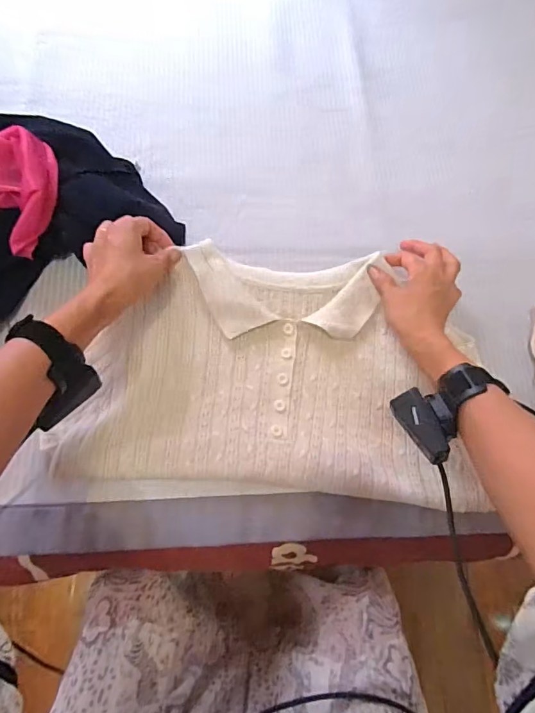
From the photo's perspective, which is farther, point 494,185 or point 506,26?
point 506,26

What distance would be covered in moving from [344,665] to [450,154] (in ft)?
2.24

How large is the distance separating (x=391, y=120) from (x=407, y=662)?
2.296ft

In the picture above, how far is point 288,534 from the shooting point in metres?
0.49

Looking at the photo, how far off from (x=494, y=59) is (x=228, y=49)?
1.403 feet

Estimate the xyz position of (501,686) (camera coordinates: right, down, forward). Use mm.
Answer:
(142, 201, 280)

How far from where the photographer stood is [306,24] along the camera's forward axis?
2.382 ft

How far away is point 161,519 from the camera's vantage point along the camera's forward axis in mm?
469

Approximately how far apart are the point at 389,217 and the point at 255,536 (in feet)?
1.46

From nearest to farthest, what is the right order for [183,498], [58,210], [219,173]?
[183,498], [58,210], [219,173]

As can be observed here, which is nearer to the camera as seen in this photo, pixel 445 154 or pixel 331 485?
pixel 331 485

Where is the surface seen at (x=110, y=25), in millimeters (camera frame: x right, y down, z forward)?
(-242, -511, 709)

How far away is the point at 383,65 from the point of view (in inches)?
28.25

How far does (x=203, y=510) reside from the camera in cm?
47.3

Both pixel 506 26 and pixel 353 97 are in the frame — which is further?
pixel 506 26

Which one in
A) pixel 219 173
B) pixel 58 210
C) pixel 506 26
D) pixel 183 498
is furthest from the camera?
pixel 506 26

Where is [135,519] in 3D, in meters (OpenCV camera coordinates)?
(-0.135, 0.165, 0.466)

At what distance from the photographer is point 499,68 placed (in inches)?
28.94

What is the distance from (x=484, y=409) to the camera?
39.2 centimetres

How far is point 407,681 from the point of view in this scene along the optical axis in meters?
0.46

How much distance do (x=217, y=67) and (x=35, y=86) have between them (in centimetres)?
26.1

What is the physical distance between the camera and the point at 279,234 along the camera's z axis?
1.988ft

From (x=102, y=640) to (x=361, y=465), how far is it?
31.0cm
